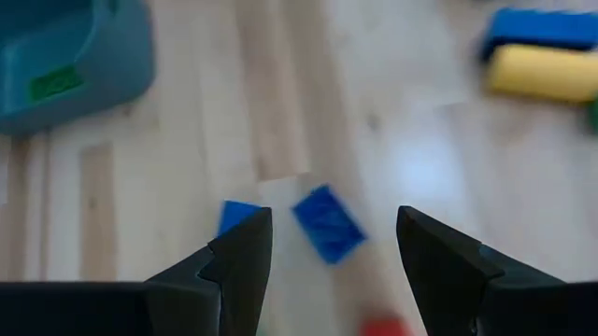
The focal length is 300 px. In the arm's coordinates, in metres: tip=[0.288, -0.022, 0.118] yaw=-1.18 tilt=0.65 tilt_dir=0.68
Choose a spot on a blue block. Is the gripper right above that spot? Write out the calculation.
Blue block: at (327, 222)
Going straight down, the gripper lands at: (350, 235)
Error right in the image ≈ -0.016 m
Error up in the image ≈ 0.010 m
Image right, in the arm's axes = (cos(yaw), sin(yaw)) = (cos(-1.18), sin(-1.18)) = (0.381, -0.925)
Image up, in the arm's axes = (-sin(yaw), cos(yaw)) = (0.925, 0.381)
Move = error right × image right + error up × image up = -0.016 × (0.381, -0.925) + 0.010 × (0.925, 0.381) = (0.003, 0.019) m
New position = tip + move = (0.288, -0.022) + (0.003, 0.019) = (0.291, -0.003) m
Distance to move = √(0.003² + 0.019²) = 0.019 m
Lined up (within 0.02 m)? 0.019 < 0.02, so yes
